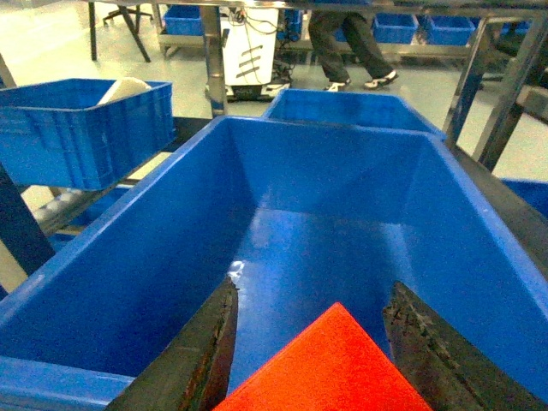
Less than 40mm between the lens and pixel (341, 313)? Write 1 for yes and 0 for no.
0
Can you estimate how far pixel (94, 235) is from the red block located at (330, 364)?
~256mm
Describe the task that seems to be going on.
A gripper seems to be moving a held object into or out of a bin.
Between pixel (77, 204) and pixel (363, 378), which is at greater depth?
pixel (77, 204)
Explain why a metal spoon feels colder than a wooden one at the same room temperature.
Metal conducts heat away from your hand faster than wood does.
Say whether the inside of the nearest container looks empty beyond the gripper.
Yes, it looks empty.
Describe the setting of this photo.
It looks like an indoor work area with metal-framed racks or conveyors holding containers.
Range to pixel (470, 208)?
~345mm
